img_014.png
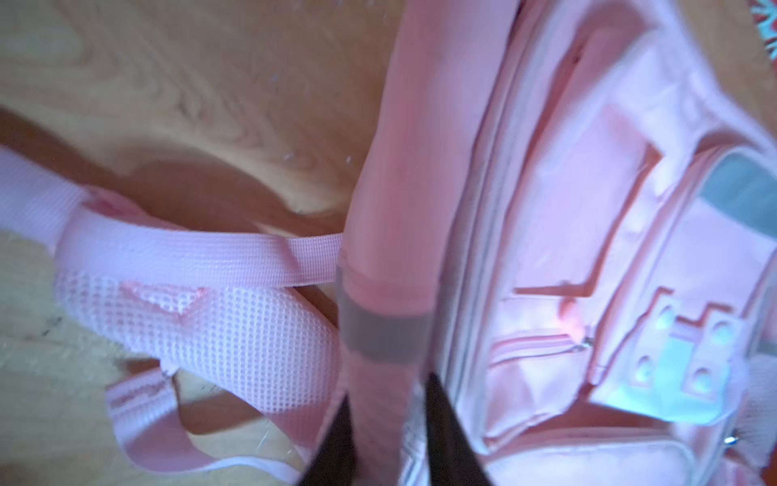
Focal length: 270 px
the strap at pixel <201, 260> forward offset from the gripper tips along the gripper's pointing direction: 52 millimeters.
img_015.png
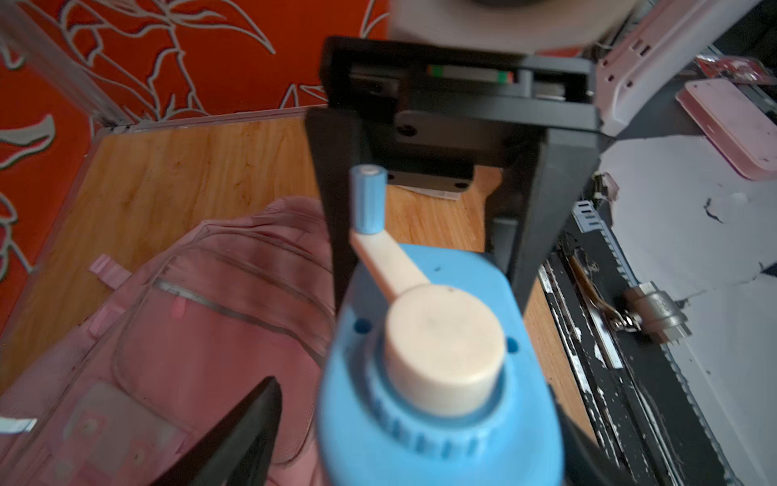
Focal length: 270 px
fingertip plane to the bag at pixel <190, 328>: 143 millimeters.
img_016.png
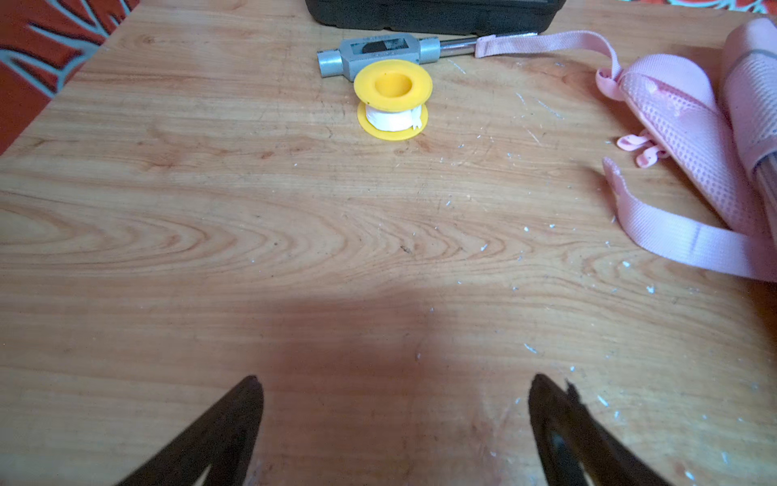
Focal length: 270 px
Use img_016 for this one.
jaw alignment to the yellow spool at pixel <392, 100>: 1 millimeter to the right; 80 millimeters up.
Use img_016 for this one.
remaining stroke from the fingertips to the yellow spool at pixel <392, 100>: 154 millimeters.
